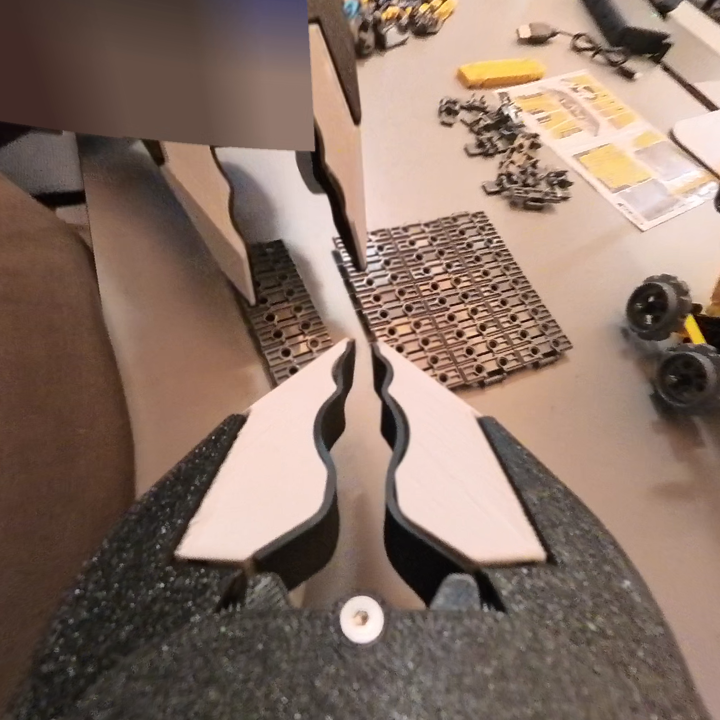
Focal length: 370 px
Between pixel 307,171 and pixel 401,402, which is further from where the shot was taken? pixel 307,171
How much distance separates the camera from pixel 510,290? Give it in cm. Round it. 24 centimetres
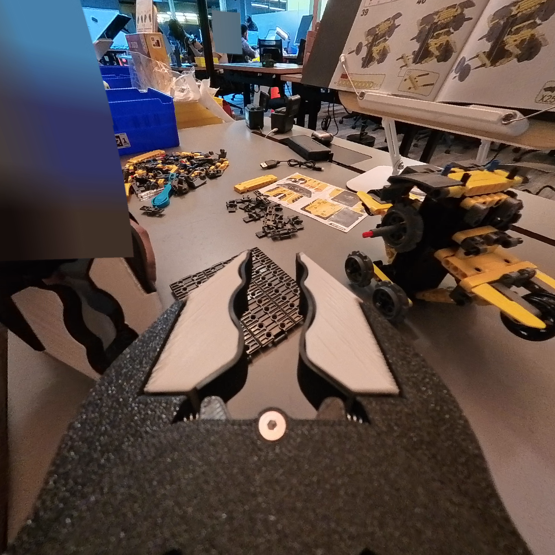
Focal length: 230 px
Between pixel 505,284 and pixel 339,125, which is further from where the shot was taken? pixel 339,125
How much distance separates the camera from pixel 236,201? Give it in cm. Round it. 39 centimetres
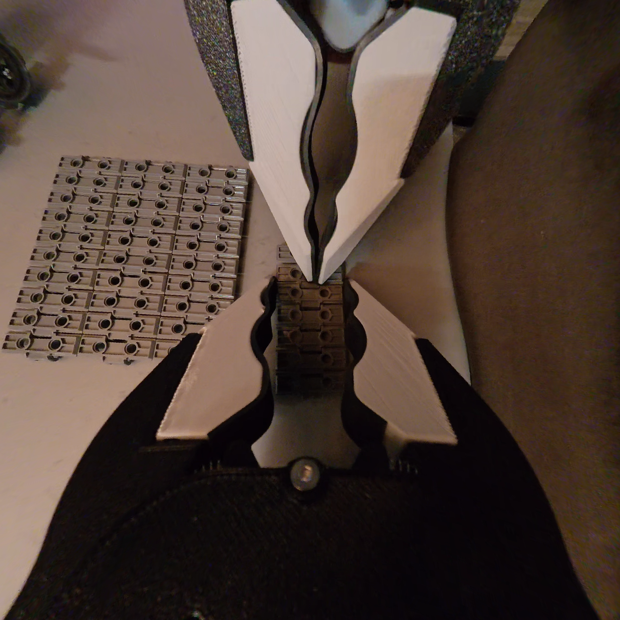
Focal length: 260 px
Between pixel 550,340 and pixel 405,5, which is further from where the shot was taken? pixel 550,340
How much distance separates the camera from pixel 475,66? Give it in cm. Round it. 8 centimetres
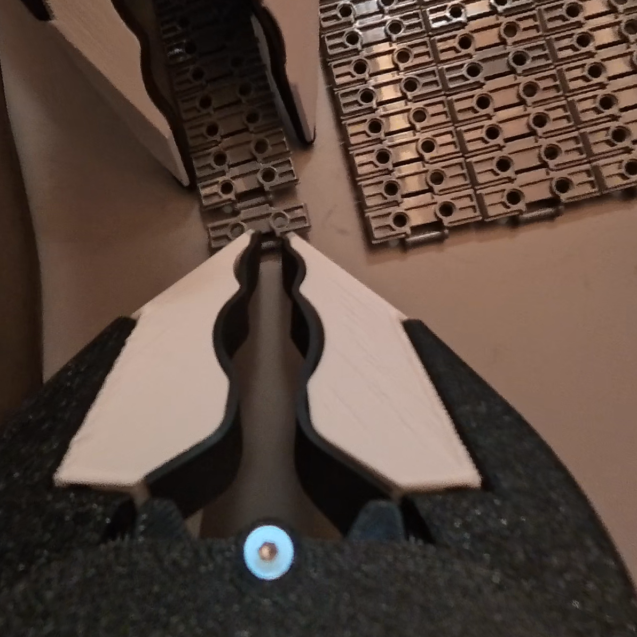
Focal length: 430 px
Between pixel 338,249 and pixel 463,411, which is further from where the shot was taken? pixel 338,249
How much distance separates the camera from pixel 29,207? Give it in cm. Round it. 16 centimetres
